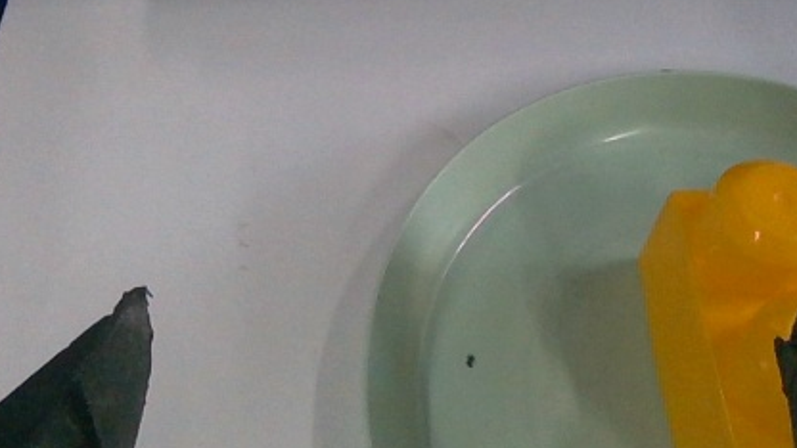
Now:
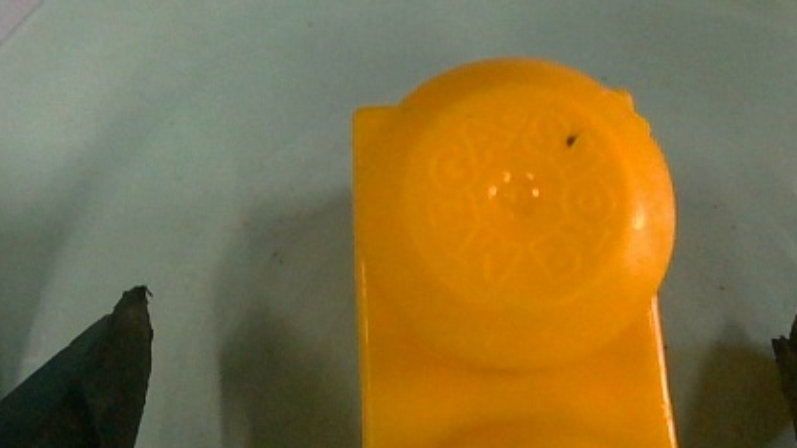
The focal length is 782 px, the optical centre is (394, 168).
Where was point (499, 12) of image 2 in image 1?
[688, 176]
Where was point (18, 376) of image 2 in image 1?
[428, 356]
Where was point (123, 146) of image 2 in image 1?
[482, 233]
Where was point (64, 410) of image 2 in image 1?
on the gripper
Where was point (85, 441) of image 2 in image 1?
on the gripper
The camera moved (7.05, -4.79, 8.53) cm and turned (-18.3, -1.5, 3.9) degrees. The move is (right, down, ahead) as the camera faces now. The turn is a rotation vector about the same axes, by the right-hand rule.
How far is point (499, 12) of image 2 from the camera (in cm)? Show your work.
In image 1: (688, 176)
Lens distortion: small
Corrected for the turn = (688, 176) rotated by (18.3, 1.5, -3.9) degrees = (719, -106)
Parallax in x = 719 - 499 = 220 px
Pixels from centre = 719 - 394 = 325 px
Depth = (focal length * move right - pixels from centre * move ahead) / parallax = (782 * 7.05 - 325 * 8.53) / 220 = (5513.1 - 2772.25) / 220 = 2740.85 / 220 = 12.5 cm
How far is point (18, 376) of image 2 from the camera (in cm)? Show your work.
In image 1: (428, 356)
Lens distortion: small
Corrected for the turn = (428, 356) rotated by (18.3, 1.5, -3.9) degrees = (452, 99)
Parallax in x = 452 - 18 = 434 px
Pixels from centre = 452 - 394 = 58 px
Depth = (focal length * move right - pixels from centre * move ahead) / parallax = (782 * 7.05 - 58 * 8.53) / 434 = (5513.1 - 494.74) / 434 = 5018.36 / 434 = 11.6 cm
